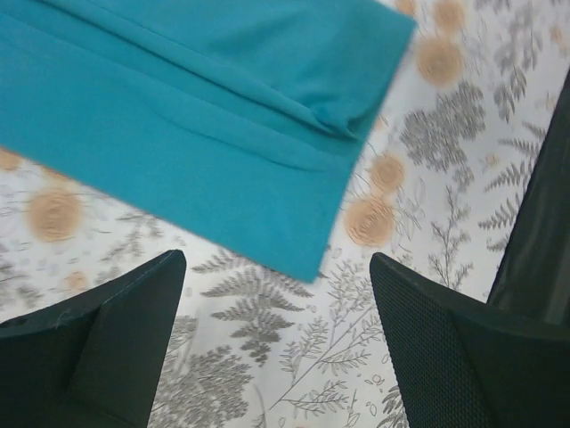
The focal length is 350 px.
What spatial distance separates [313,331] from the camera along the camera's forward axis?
265 millimetres

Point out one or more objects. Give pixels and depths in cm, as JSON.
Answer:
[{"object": "shirt", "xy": [196, 115], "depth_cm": 26.3}]

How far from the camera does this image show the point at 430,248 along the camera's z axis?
10.91 inches

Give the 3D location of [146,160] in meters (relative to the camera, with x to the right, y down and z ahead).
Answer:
(-0.098, -0.042, 0.259)

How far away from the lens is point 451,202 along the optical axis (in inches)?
11.06

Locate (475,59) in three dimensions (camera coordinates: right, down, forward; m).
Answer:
(0.166, -0.133, 0.291)

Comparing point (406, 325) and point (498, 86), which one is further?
point (498, 86)

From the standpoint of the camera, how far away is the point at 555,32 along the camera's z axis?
299 millimetres

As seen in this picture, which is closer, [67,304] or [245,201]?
[67,304]

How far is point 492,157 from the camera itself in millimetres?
287

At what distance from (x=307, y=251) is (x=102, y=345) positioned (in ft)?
0.637

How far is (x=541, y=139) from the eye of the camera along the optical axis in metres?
0.291

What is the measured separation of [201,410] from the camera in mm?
255

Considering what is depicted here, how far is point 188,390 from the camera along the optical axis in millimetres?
255

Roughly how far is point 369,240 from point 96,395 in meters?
0.225

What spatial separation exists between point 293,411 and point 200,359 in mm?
80

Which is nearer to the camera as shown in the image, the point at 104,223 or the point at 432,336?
the point at 432,336

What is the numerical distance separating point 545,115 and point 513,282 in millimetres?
144
